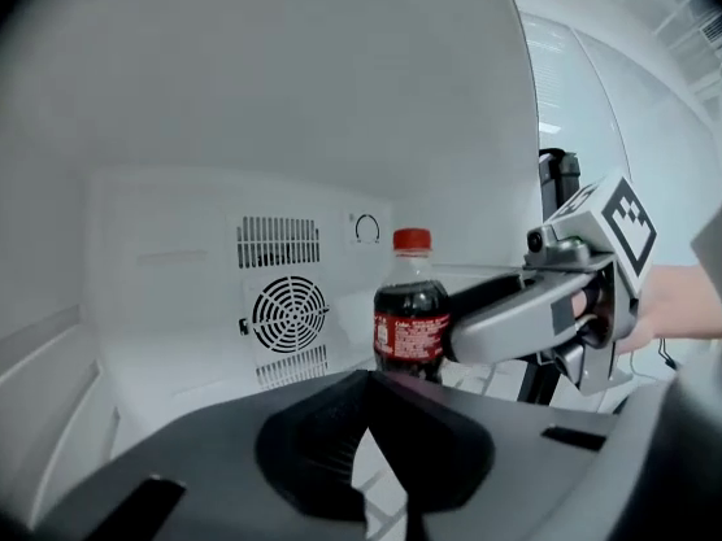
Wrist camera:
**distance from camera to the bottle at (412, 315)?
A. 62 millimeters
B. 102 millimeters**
B.

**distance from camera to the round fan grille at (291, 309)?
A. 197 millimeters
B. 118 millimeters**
A.

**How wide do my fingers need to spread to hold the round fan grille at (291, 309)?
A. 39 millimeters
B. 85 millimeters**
B.

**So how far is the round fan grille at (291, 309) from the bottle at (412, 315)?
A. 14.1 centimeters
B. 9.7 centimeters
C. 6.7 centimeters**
A.

